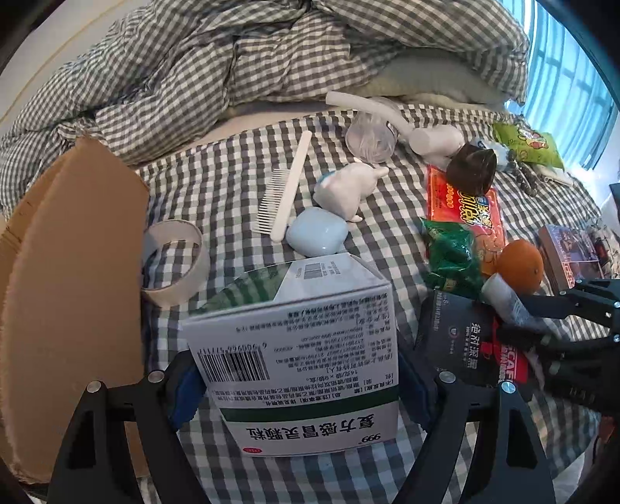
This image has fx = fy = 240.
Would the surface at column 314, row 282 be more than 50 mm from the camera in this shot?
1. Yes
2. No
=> 1.
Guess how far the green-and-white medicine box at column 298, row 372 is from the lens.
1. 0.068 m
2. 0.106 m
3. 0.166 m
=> 1.
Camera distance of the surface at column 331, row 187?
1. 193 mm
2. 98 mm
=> 1.
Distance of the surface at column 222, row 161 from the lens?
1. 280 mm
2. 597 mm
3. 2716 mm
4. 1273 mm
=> 1.
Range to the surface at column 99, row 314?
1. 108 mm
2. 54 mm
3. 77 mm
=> 1.
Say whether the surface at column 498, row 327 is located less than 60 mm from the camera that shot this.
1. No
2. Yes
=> 1.
